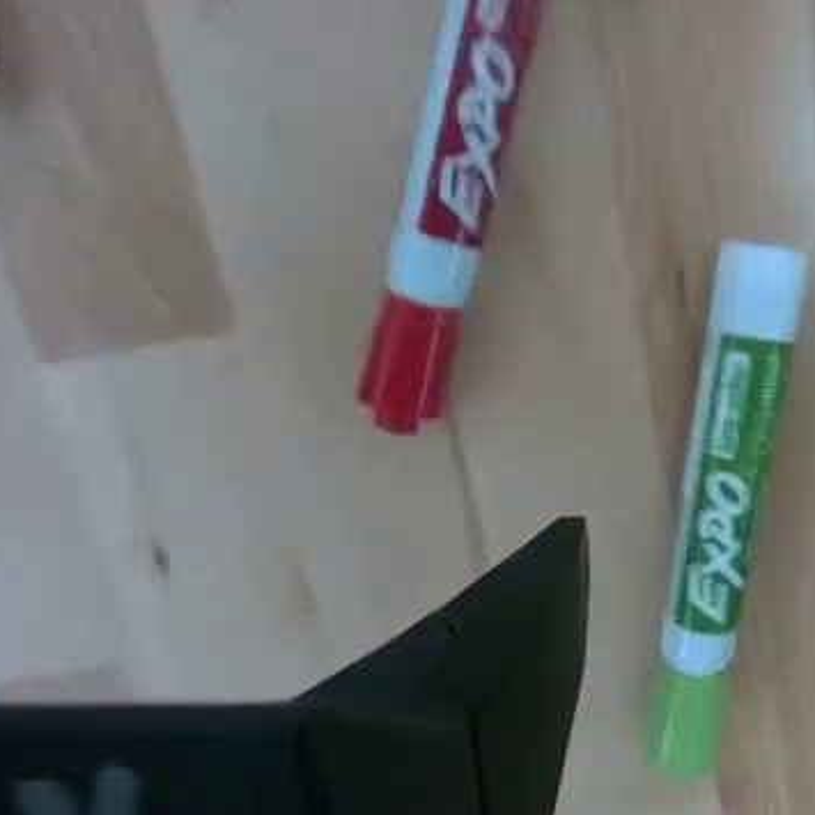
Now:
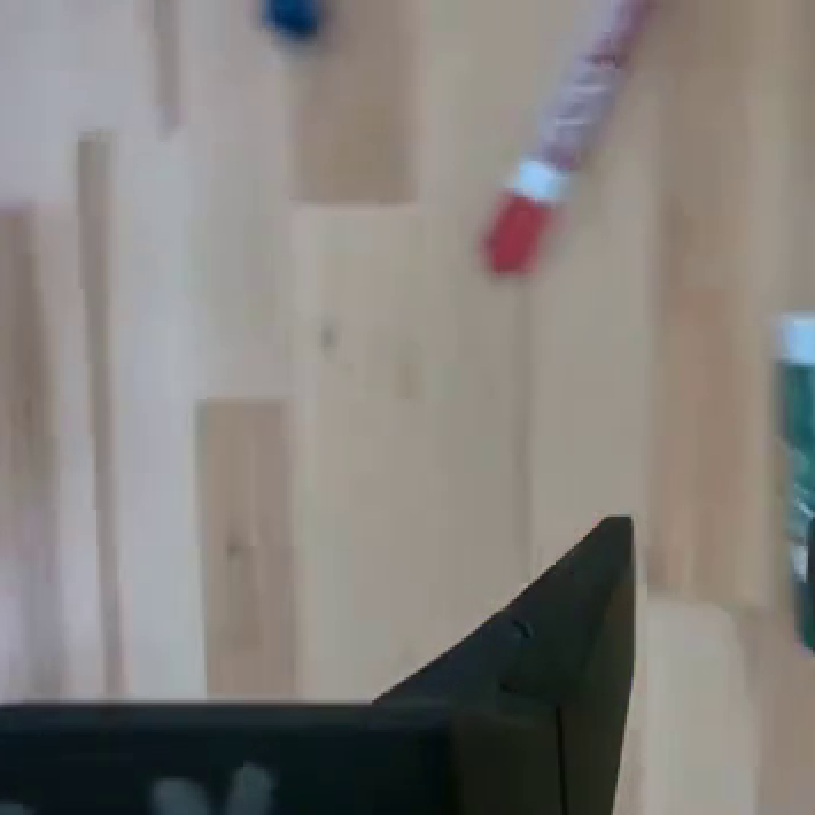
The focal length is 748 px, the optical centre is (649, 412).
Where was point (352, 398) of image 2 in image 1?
[224, 644]
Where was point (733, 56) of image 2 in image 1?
out of view
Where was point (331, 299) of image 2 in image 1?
[149, 506]
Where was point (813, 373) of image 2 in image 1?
out of view
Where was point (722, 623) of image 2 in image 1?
out of view
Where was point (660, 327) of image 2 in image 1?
[680, 459]
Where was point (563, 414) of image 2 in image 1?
hidden
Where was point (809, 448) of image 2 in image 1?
out of view
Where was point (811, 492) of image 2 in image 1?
out of view
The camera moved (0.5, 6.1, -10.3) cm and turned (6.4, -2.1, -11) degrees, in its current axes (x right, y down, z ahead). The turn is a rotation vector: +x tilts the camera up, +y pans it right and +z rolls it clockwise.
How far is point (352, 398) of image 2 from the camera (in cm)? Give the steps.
Match in image 1: (224, 644)
Lens distortion: small
Without the rotation = (224, 644) rotated by (-6.4, 2.1, 11) degrees = (201, 647)
Disparity in y = 647 - 398 = 249 px
Pixels from centre = 647 - 412 = 235 px
Depth = (focal length × move down - pixels from centre × move ahead) / disparity = (748 × 6.1 - 235 × (-10.3)) / 249 = (4562.8 - (-2420.5)) / 249 = 6983.3 / 249 = 28.0 cm
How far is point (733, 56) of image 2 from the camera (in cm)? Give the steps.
Match in image 1: out of view, so can't triangulate
Depth ≈ 25.5 cm
